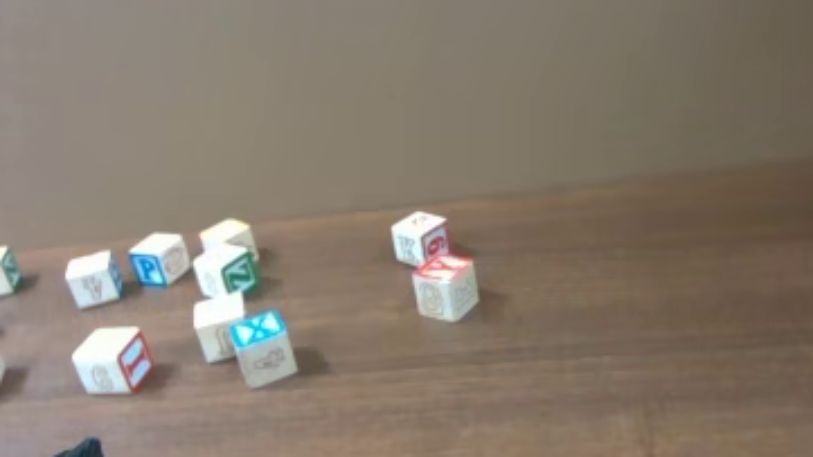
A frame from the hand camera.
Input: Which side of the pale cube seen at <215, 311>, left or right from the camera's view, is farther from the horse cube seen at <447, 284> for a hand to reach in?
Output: Left
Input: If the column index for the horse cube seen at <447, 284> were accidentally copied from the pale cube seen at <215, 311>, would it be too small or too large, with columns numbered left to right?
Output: Too small
